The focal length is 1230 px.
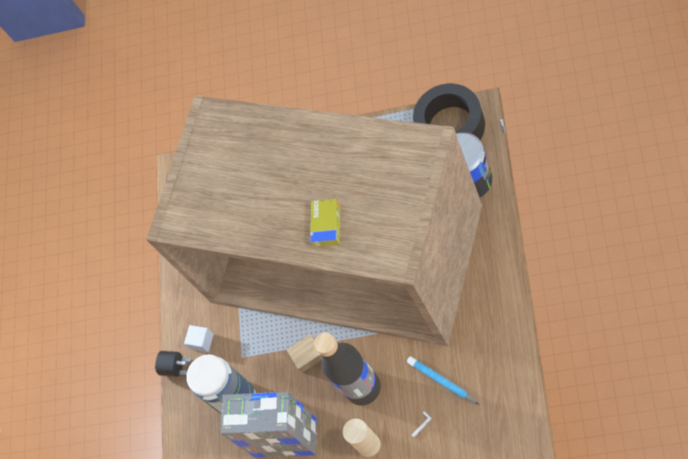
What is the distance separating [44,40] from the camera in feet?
11.13

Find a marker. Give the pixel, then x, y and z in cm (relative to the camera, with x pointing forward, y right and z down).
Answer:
(440, 379), at (191.2, 15.0, 23.3)

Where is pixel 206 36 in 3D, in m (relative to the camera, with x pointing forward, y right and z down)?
(3.259, -0.363, -0.509)

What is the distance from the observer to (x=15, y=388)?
9.815 ft

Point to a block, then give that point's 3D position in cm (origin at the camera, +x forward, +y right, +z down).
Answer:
(304, 353), at (197.5, -6.3, 19.9)

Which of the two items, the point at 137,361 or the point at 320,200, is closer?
the point at 320,200

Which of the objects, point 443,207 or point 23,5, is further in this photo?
point 23,5

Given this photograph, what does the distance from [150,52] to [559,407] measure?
144.7cm

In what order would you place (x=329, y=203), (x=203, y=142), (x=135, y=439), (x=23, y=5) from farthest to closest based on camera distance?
(x=23, y=5) → (x=135, y=439) → (x=203, y=142) → (x=329, y=203)

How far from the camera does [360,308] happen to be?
1.99 m

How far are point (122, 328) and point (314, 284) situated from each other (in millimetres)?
1085

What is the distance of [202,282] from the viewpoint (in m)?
2.00

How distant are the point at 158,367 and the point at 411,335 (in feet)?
1.38

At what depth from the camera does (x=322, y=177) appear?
1.79 metres

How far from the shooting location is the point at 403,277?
5.580 feet

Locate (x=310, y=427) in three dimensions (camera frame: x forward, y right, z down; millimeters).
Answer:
(1909, -52, 307)

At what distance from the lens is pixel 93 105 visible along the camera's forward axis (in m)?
3.27

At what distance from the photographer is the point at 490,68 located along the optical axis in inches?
118.42

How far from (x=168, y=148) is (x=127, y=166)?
0.381 feet
